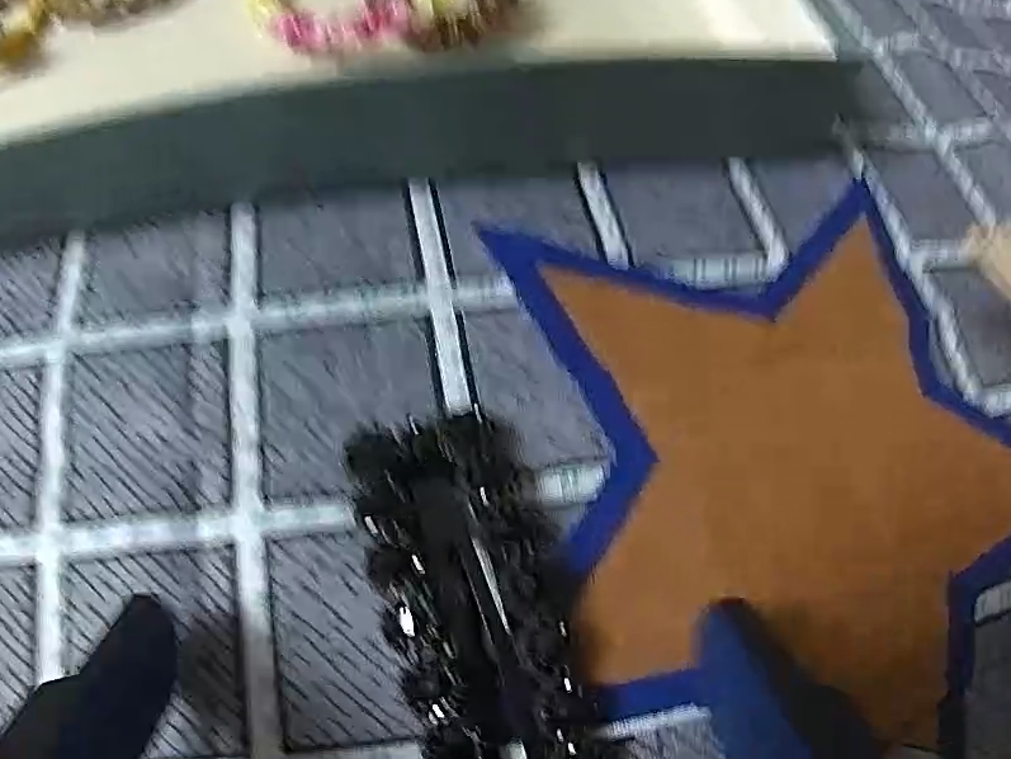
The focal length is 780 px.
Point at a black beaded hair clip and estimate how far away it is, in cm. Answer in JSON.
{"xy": [463, 573], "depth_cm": 12.3}
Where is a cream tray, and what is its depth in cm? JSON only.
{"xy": [203, 114], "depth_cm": 13.9}
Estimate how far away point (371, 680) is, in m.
0.121
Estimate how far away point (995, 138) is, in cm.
19.3
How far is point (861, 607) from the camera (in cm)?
12.7
